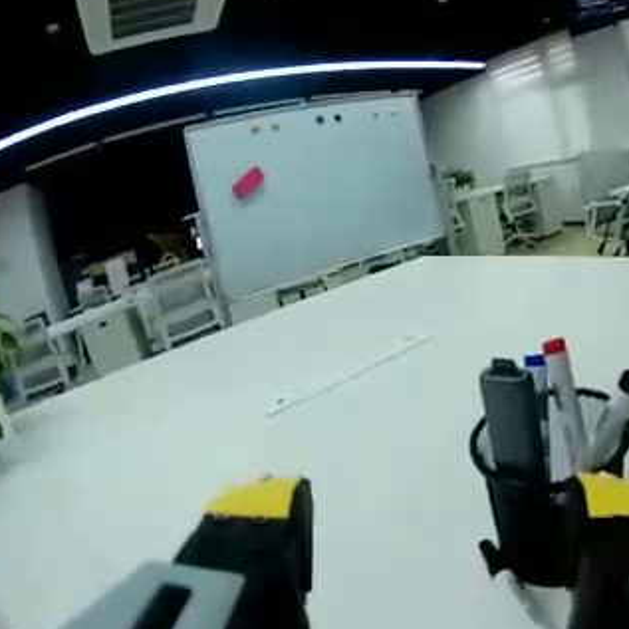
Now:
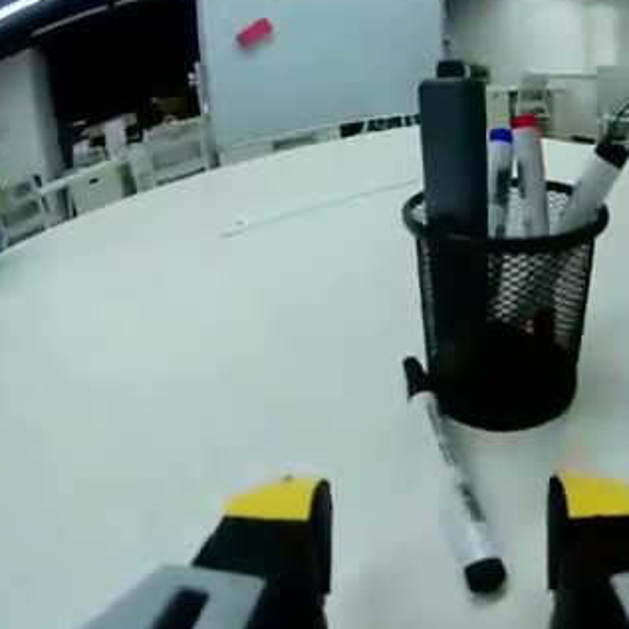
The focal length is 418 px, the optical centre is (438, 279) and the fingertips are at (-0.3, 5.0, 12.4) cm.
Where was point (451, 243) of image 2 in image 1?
[518, 487]
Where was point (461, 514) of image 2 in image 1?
out of view
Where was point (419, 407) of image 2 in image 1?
[502, 583]
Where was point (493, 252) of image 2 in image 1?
[553, 490]
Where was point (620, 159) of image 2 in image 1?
out of view
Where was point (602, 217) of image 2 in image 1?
out of view
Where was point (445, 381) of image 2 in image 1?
[514, 550]
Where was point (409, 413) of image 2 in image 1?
[494, 589]
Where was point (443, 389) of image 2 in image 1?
[515, 560]
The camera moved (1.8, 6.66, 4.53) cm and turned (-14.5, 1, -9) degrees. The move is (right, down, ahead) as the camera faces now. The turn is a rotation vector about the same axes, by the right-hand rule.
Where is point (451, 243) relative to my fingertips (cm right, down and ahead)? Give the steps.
Same point in image 1: (518, 487)
Lens distortion: too large to triangulate
Depth by eye: about 14.6 cm
Right of the camera = (x - centre x) * depth / focal length = (451 - 438) * 14.6 / 418 = 0.5 cm
Down from the camera = (y - centre y) * depth / focal length = (243 - 279) * 14.6 / 418 = -1.3 cm
Offset = (right, down, depth) - fingertips = (0.5, -1.3, 14.6) - (-0.3, 5.0, 12.4) = (0.8, -6.3, 2.2) cm
Is that point where the fingertips would close? no
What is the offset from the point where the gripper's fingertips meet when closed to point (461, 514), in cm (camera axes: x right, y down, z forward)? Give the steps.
Same point in image 1: out of view, so can't triangulate
Depth by eye: about 13.5 cm
Right of the camera: about 0.8 cm
Down from the camera: about 8.6 cm
Offset = (right, down, depth) - fingertips = (0.8, 8.6, 13.5) - (-0.3, 5.0, 12.4) = (1.1, 3.6, 1.1) cm
Is that point where the fingertips would close? no
